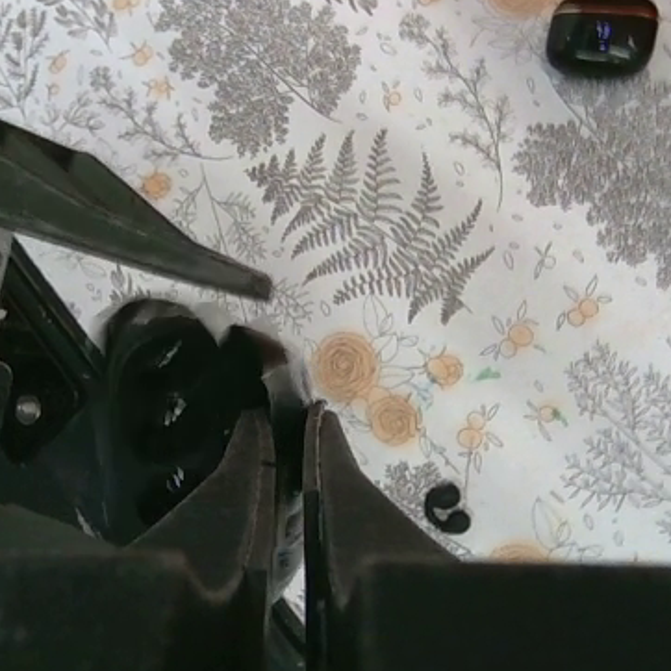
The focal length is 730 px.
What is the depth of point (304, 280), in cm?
43.2
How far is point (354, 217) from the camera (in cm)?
42.5
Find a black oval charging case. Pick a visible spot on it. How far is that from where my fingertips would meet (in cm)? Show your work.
Where the fingertips would meet: pixel (294, 426), depth ≈ 14.9 cm
Black oval charging case: pixel (603, 32), depth ≈ 37.1 cm
Forward = object depth − fingertip depth = 37.1 − 14.9 = 22.2 cm
Right of the fingertips ≈ 15.6 cm
Down from the fingertips ≈ -17.3 cm
Straight-line distance = √(forward² + right² + down²) = √(22.2² + 15.6² + (-17.3)²) = 32.2 cm
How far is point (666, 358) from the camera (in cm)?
36.2
